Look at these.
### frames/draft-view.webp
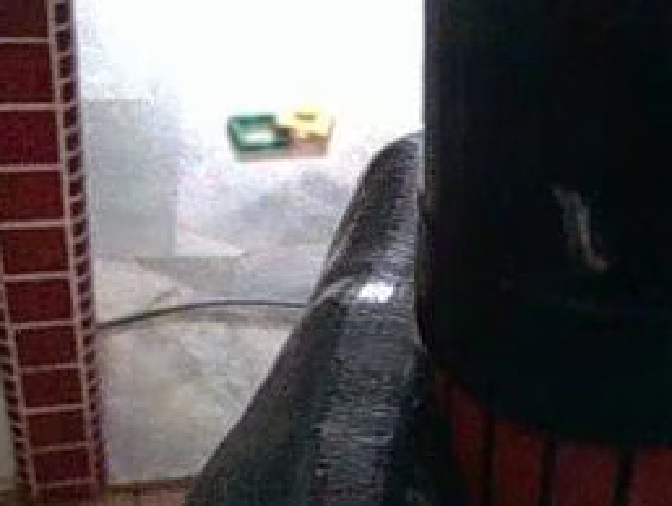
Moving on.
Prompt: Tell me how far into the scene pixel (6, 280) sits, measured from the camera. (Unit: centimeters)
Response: 80.5 cm, roughly.

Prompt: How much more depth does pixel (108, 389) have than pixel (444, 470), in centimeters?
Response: That's about 100.7 cm.

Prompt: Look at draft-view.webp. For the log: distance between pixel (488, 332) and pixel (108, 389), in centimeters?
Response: Approximately 104.4 cm.

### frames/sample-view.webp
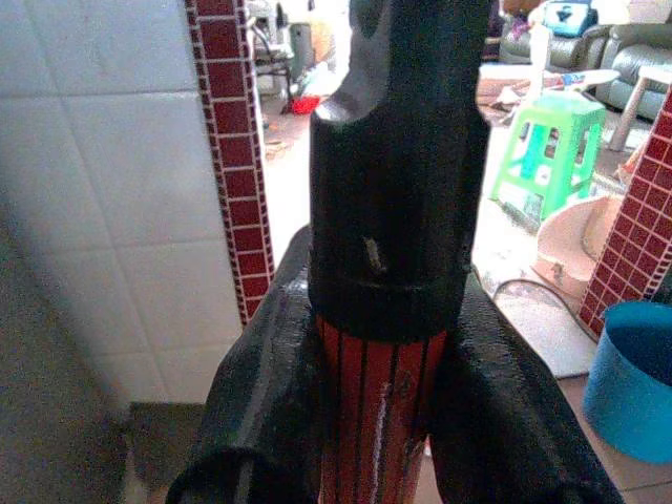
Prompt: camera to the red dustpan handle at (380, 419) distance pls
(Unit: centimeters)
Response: 6.7 cm or so.

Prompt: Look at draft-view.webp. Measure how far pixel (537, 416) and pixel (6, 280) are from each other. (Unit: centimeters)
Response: Best guess: 78.4 cm.

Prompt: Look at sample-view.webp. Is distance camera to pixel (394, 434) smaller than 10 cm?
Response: yes

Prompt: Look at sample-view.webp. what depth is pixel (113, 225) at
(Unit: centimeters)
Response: Maybe 66.6 cm.

